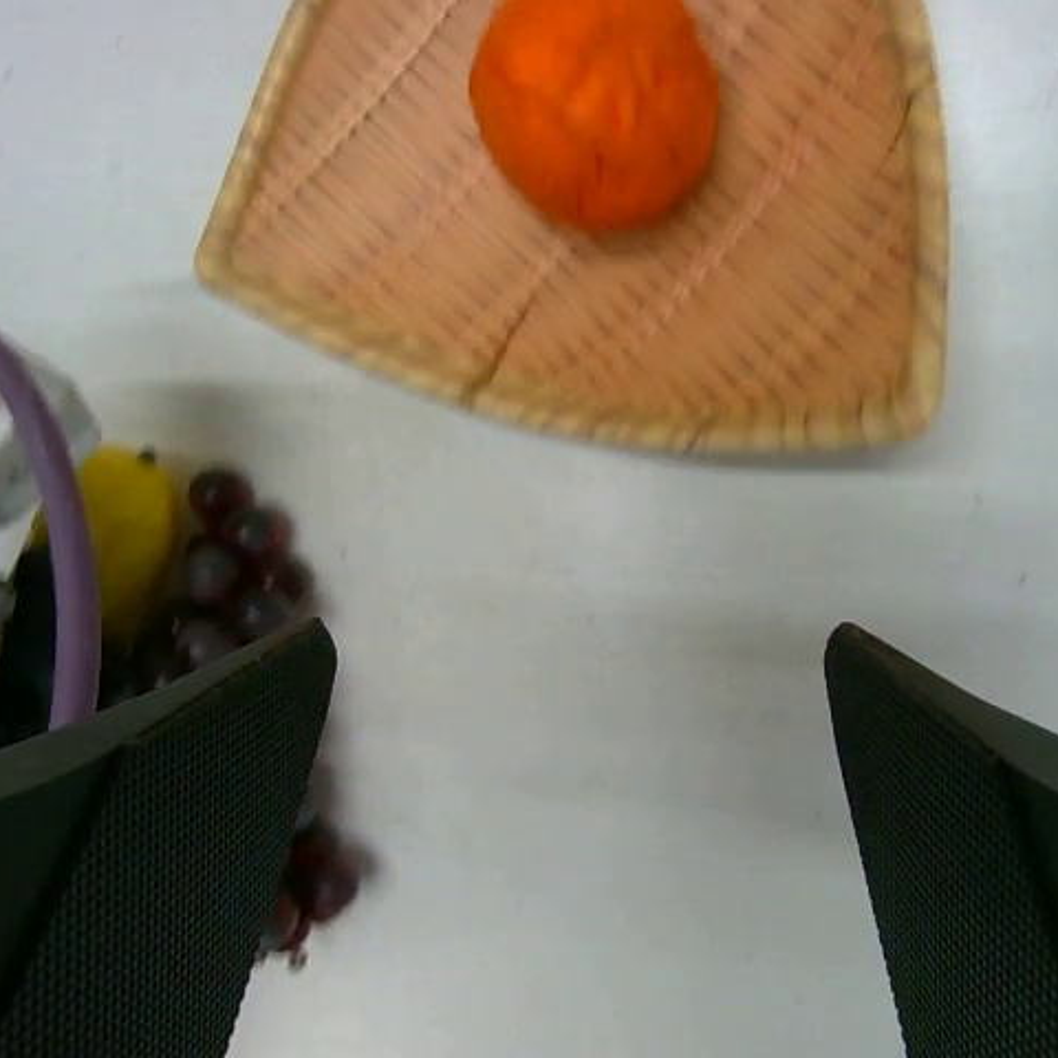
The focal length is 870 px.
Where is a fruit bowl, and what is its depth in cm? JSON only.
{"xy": [772, 320], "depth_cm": 24.8}
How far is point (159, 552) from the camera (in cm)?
31.0
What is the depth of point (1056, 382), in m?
0.25
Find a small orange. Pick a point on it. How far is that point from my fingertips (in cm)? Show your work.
Where the fingertips would meet: at (576, 638), depth ≈ 14.9 cm
Small orange: at (596, 93), depth ≈ 21.2 cm
Forward = object depth - fingertip depth = 21.2 - 14.9 = 6.3 cm
Right of the fingertips ≈ 0.2 cm
Down from the fingertips ≈ -12.7 cm
Distance = sqrt(forward^2 + right^2 + down^2) = sqrt(6.3^2 + 0.2^2 + (-12.7)^2) = 14.2 cm
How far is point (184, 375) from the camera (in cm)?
32.4
